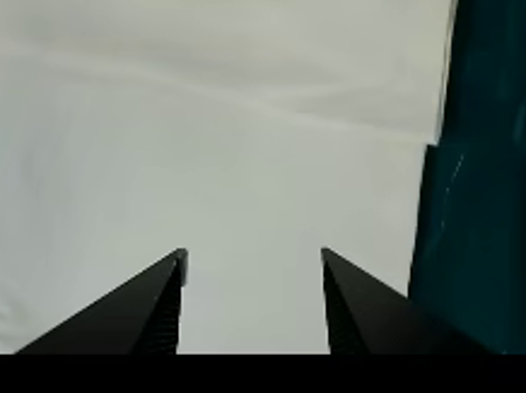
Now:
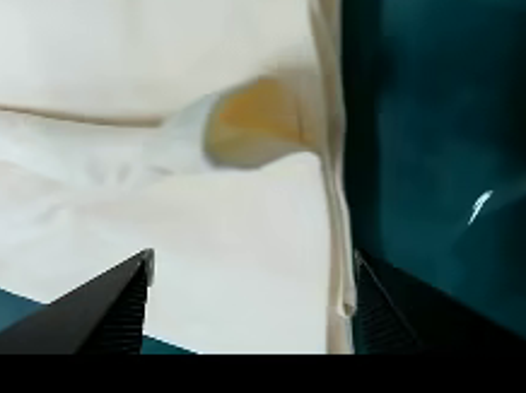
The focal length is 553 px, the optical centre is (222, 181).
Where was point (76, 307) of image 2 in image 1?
on the gripper
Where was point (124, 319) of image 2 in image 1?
on the gripper
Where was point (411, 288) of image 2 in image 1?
on the gripper
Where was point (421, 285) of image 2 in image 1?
on the gripper
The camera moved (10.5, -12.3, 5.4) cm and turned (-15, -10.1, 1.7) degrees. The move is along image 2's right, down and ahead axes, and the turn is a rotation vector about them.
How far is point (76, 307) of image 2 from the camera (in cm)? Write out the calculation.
In image 1: it moves with the camera, so can't triangulate
Depth ≈ 12.2 cm
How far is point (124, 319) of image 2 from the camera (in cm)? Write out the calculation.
In image 1: it moves with the camera, so can't triangulate
Depth ≈ 14.1 cm
